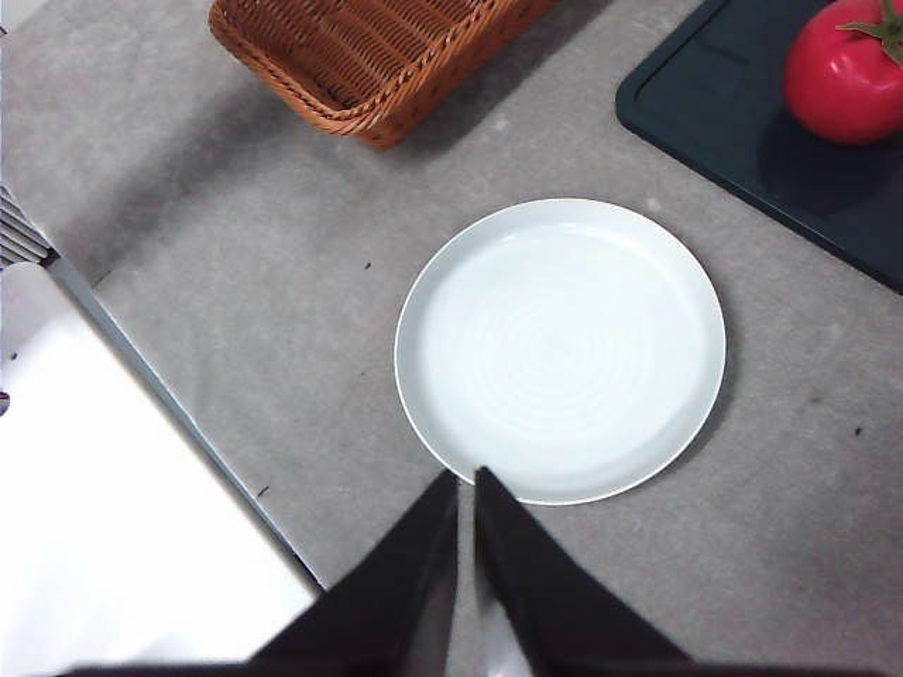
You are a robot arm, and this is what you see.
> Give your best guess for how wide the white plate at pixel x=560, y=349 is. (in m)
~0.186 m
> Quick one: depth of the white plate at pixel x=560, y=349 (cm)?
~37.3 cm
